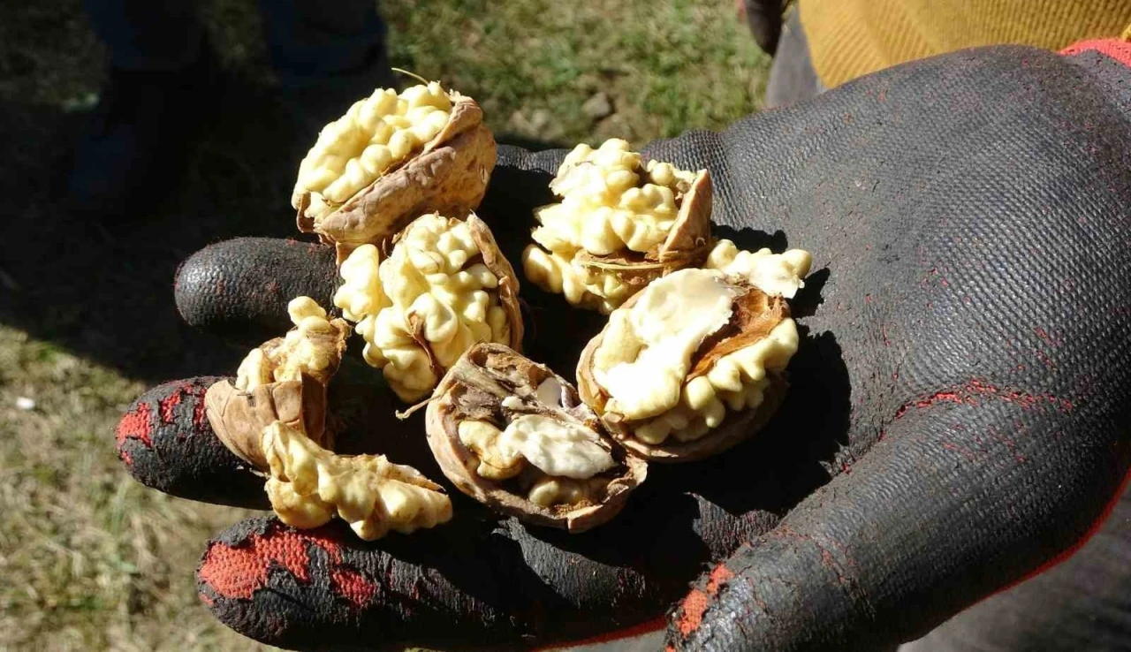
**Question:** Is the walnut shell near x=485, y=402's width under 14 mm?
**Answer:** No.

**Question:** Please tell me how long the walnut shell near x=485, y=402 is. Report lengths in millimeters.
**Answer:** Roughly 42 mm at its longest.

